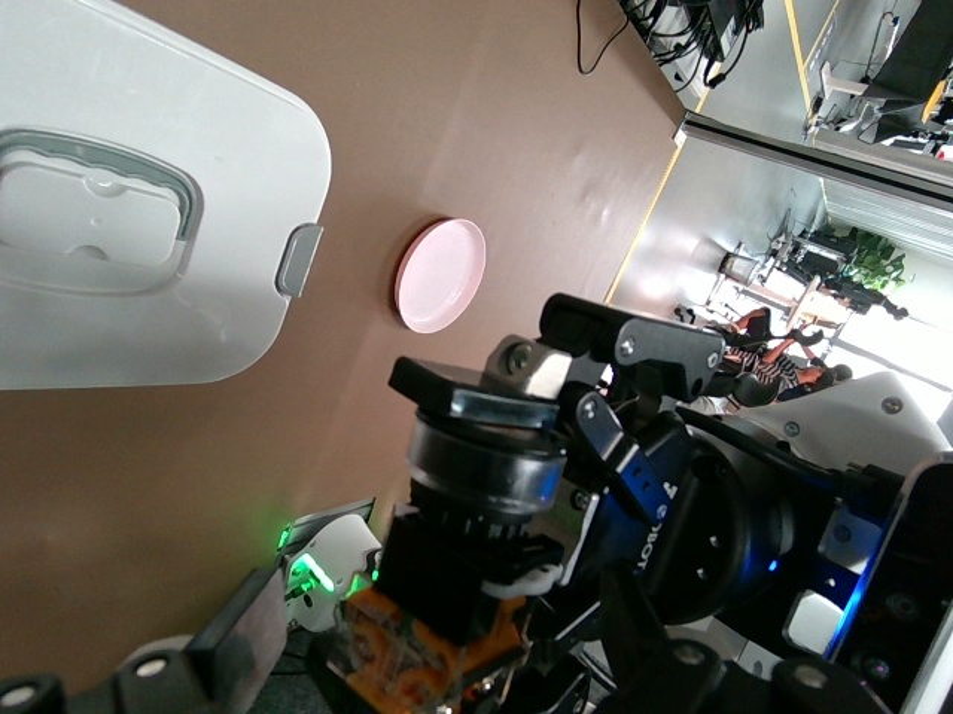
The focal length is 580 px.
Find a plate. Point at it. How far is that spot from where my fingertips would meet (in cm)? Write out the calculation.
Where the fingertips would meet: pixel (445, 581), depth ≈ 16.4 cm
Plate: pixel (444, 261), depth ≈ 88.1 cm
Forward = object depth − fingertip depth = 88.1 − 16.4 = 71.7 cm
Right of the fingertips ≈ -4.6 cm
Down from the fingertips ≈ -21.9 cm
Distance = √(forward² + right² + down²) = √(71.7² + (-4.6)² + (-21.9)²) = 75.1 cm
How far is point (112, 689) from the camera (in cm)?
10.2
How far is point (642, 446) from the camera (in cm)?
19.9
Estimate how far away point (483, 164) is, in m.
0.858
